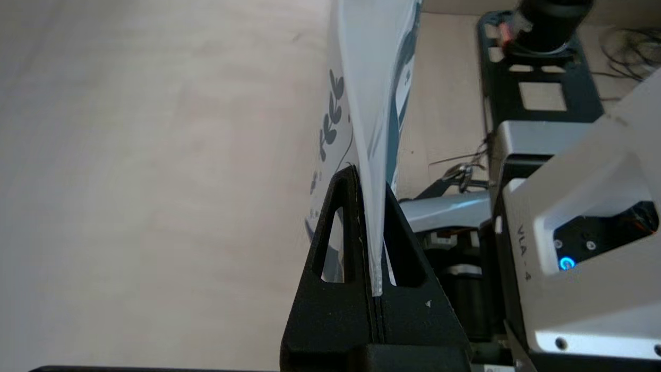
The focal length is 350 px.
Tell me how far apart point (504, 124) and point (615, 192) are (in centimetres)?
18.4

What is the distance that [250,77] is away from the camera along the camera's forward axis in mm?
281

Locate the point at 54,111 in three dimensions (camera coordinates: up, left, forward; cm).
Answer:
(5.6, 20.9, 25.8)

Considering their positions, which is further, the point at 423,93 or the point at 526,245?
the point at 423,93

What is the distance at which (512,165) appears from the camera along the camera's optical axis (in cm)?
43.7

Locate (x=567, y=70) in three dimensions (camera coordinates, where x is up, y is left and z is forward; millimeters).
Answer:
(165, -338, 499)

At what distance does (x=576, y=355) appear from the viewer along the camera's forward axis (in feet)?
1.119

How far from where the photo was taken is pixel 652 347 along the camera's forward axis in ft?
1.110

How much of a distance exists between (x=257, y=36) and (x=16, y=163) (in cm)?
20.2

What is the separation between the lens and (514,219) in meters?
0.406

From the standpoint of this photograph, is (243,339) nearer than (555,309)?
Yes

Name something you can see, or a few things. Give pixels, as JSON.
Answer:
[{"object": "bag", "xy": [372, 74]}]

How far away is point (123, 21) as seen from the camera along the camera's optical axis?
0.302 m

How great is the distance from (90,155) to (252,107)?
120 mm

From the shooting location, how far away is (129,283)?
0.208 meters

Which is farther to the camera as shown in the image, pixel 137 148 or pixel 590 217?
pixel 590 217

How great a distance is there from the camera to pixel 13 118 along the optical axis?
0.831 ft

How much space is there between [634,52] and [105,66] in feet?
6.117
